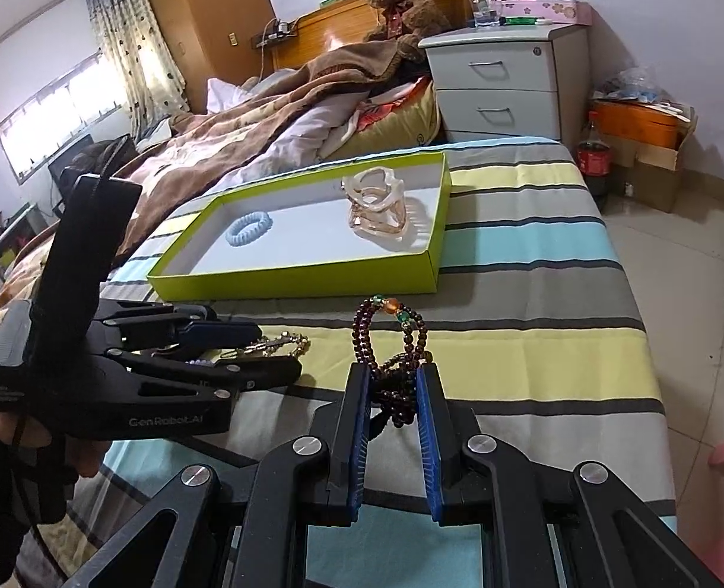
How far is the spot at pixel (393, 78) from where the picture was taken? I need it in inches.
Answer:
40.4
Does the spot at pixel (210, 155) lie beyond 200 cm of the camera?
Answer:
No
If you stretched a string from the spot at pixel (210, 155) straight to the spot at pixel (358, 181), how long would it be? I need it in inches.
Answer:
35.2
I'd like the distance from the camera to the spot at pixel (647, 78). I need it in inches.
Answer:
29.0
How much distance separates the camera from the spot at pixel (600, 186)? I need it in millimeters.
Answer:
875
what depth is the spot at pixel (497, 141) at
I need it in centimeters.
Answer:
36.9
